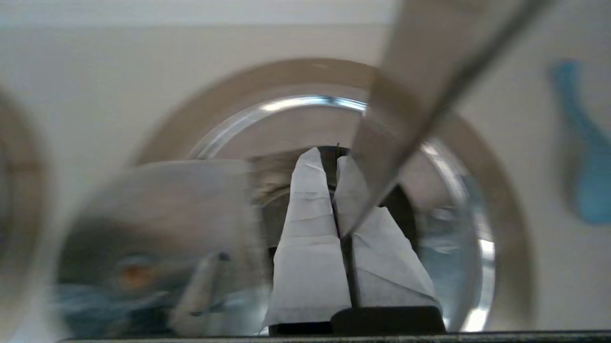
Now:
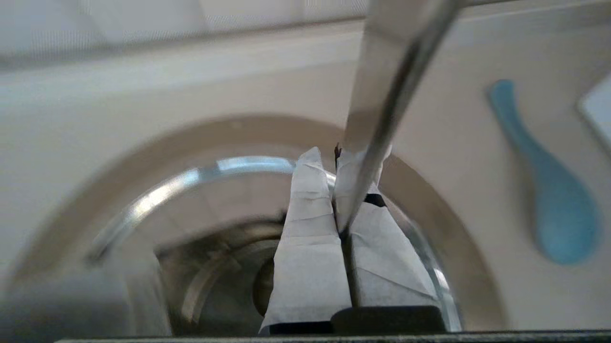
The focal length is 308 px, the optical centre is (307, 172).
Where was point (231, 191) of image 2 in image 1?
[314, 122]
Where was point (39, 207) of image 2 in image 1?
[154, 112]
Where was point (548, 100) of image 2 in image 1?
[609, 84]
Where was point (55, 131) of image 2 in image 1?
[165, 51]
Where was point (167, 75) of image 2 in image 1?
[264, 13]
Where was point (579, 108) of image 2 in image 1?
out of view
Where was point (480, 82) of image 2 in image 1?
[546, 59]
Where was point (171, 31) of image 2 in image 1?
out of view
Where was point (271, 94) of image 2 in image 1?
[353, 44]
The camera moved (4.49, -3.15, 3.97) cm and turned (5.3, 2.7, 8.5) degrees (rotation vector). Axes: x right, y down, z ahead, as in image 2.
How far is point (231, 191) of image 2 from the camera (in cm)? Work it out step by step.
Same point in image 1: (314, 122)
Lens distortion: small
With the camera's turn undone = (314, 122) rotated by (-5.3, -2.7, -8.5) degrees = (294, 151)
Disparity in x = 294 - 231 = 63 px
Pixels from centre = 294 - 307 = -13 px
Depth = (focal length * move right - pixels from centre * move ahead) / disparity = (308 * 4.49 - (-13) * 3.97) / 63 = (1382.92 - (-51.61)) / 63 = 1434.53 / 63 = 22.8 cm
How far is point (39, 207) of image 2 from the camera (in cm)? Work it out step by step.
Same point in image 1: (154, 112)
Lens distortion: small
With the camera's turn undone = (154, 112) rotated by (-5.3, -2.7, -8.5) degrees = (132, 164)
Disparity in x = 132 - 39 = 93 px
Pixels from centre = 132 - 307 = -175 px
Depth = (focal length * move right - pixels from centre * move ahead) / disparity = (308 * 4.49 - (-175) * 3.97) / 93 = (1382.92 - (-694.75)) / 93 = 2077.67 / 93 = 22.3 cm
